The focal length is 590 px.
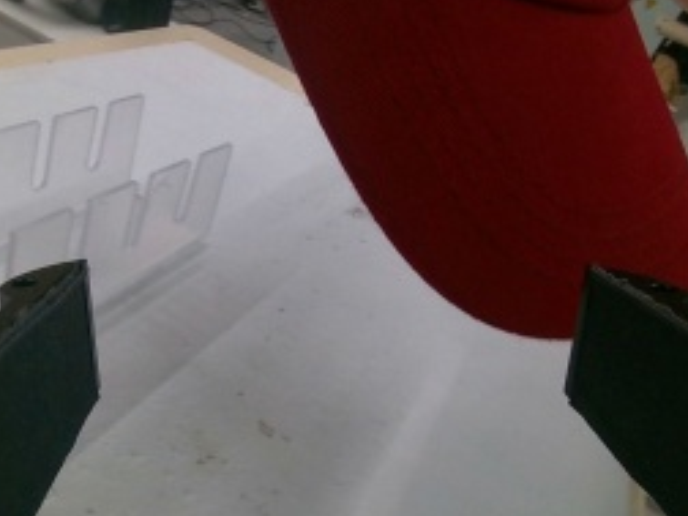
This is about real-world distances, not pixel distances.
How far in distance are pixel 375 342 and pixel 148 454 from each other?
0.490ft

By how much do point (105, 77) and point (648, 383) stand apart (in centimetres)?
50.6

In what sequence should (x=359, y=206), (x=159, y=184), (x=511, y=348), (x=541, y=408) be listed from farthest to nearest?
(x=359, y=206) → (x=511, y=348) → (x=541, y=408) → (x=159, y=184)

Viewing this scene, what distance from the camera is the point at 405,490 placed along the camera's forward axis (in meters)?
0.266

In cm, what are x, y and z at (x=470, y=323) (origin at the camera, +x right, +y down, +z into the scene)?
(8.0, 4.2, 39.2)

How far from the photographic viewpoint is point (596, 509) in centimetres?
30.1

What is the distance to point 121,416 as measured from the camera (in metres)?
0.238

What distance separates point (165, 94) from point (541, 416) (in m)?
0.390

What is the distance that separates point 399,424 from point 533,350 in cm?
13.6

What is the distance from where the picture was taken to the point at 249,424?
0.261 m

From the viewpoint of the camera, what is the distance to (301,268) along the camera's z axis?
372 millimetres

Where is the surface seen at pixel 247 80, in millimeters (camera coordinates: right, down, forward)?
(-100, -181, 599)

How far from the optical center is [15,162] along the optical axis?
0.887 ft

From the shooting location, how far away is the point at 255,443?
0.254m

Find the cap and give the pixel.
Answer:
[498,116]

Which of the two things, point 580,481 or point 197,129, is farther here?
point 197,129

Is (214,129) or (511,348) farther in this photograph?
(214,129)

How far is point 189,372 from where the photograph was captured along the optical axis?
10.66 inches
